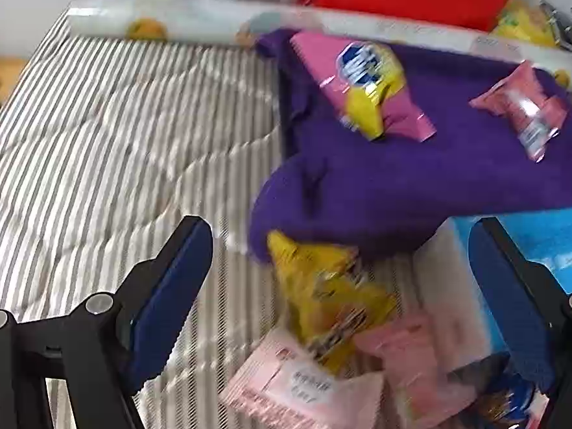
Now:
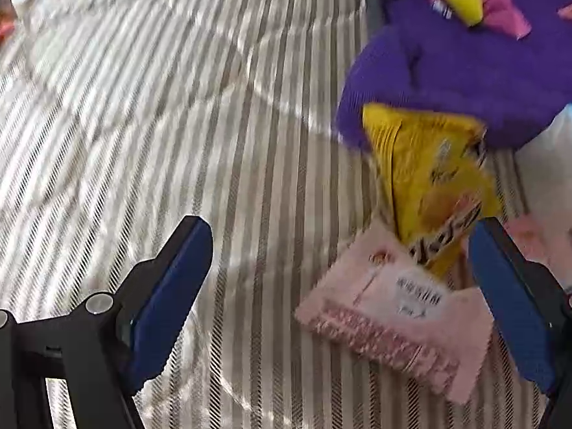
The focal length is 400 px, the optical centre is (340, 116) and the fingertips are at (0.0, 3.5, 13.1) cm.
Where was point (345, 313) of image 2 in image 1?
[258, 397]
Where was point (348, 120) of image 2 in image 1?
[257, 242]
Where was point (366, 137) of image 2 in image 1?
[271, 258]
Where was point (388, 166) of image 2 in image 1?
[287, 283]
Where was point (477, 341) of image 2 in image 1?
[367, 416]
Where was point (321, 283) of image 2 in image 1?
[238, 374]
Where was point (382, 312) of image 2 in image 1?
[285, 396]
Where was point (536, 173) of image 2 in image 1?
[429, 273]
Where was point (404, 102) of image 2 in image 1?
[298, 230]
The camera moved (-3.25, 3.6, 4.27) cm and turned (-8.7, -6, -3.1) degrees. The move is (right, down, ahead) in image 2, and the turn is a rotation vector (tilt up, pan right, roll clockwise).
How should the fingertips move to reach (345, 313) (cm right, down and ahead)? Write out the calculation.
In image 1: (258, 397)
Lens distortion: too large to triangulate
Depth by eye ≈ 14.6 cm
Right of the camera ≈ 0.2 cm
Down from the camera ≈ 7.9 cm
Offset = (right, down, depth) − fingertips = (0.2, 7.9, 14.6) − (0.0, 3.5, 13.1) = (0.2, 4.4, 1.5) cm
Is that point where the fingertips would close? no
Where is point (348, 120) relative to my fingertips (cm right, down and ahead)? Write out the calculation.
In image 1: (257, 242)
Lens distortion: too large to triangulate
Depth by eye ≈ 19.9 cm
Right of the camera = (x − centre x) × depth / focal length = (348 − 340) × 19.9 / 400 = 0.4 cm
Down from the camera = (y − centre y) × depth / focal length = (120 − 116) × 19.9 / 400 = 0.2 cm
Offset = (right, down, depth) − fingertips = (0.4, 0.2, 19.9) − (0.0, 3.5, 13.1) = (0.4, -3.3, 6.8) cm
Is that point where the fingertips would close? no
